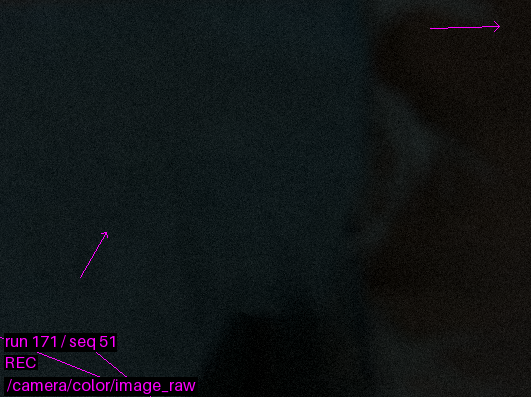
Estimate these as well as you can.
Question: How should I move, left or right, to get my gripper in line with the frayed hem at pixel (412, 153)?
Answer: right

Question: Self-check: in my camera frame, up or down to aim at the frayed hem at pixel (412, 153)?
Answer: up

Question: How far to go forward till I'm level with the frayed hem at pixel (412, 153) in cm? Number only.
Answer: 3.8

